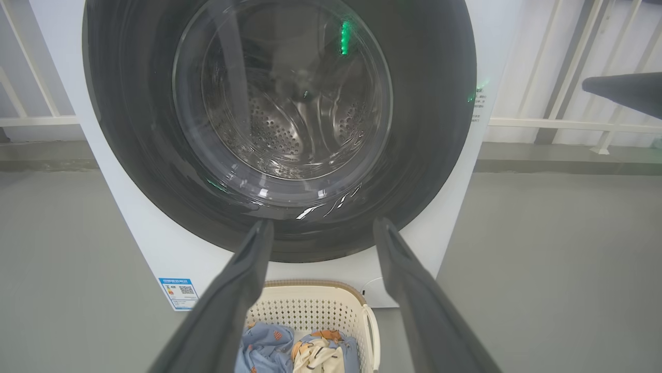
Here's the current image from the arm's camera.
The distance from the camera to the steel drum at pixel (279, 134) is 0.40 m.
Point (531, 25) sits 1.00 m from the camera.
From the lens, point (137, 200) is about 0.40 m away.
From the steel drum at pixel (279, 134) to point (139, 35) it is 0.20 m.
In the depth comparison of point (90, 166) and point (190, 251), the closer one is point (190, 251).
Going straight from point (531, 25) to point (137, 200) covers 1.45 m.
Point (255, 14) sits 0.29 m from the camera.
